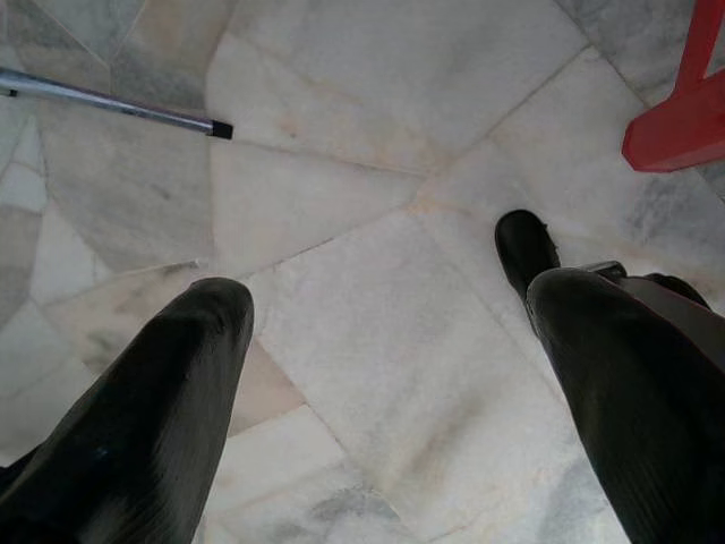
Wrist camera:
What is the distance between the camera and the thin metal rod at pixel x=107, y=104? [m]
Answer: 0.681m
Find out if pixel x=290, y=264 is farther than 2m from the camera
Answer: No
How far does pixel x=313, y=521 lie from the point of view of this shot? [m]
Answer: 0.761m
